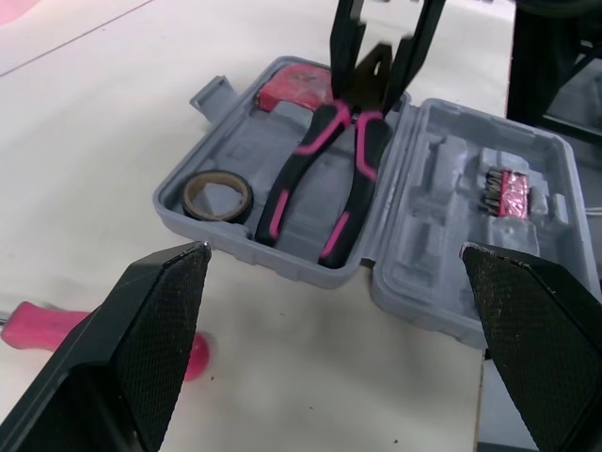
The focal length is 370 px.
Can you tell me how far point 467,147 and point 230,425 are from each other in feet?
0.82

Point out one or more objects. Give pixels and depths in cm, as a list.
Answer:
- open case [230,128]: 26.4 cm

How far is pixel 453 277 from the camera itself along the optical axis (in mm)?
212

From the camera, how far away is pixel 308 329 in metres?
0.19

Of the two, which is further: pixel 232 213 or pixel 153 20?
pixel 153 20

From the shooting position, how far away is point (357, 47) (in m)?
0.23

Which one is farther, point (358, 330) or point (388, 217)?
point (388, 217)

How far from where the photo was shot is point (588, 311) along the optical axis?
6.3cm

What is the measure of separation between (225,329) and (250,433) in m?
0.05

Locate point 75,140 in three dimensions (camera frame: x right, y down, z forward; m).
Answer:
(-0.160, -0.059, 0.261)

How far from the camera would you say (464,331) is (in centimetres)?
18.3

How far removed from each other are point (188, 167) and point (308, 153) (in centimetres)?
7.7

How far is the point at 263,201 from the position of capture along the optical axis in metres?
0.23

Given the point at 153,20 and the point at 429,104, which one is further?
the point at 153,20

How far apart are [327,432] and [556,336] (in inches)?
4.92

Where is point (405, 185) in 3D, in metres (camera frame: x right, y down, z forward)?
(0.068, -0.025, 0.241)

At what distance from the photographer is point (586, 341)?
0.06 metres

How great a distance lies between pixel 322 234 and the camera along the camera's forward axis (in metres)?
0.22
